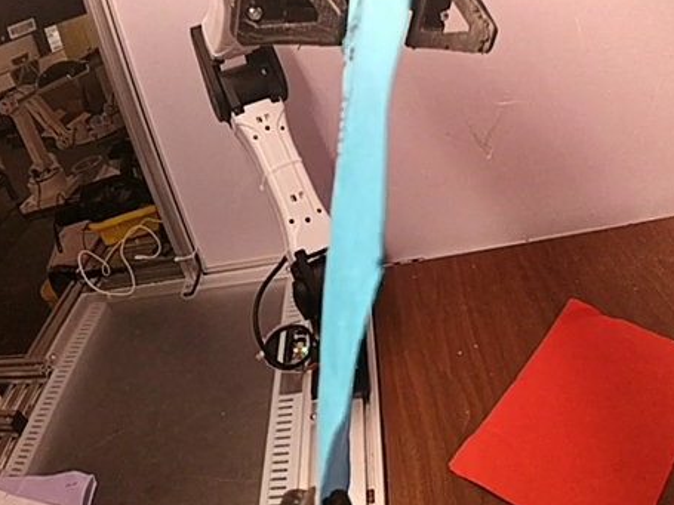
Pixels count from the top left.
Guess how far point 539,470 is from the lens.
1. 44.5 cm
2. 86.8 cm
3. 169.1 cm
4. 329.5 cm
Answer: 1
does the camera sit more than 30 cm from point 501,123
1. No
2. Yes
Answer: 2
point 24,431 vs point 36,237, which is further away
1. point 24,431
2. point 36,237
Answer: 2
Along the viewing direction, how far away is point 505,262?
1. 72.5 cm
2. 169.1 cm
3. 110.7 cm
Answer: 1
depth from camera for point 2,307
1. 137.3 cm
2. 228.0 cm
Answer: 2
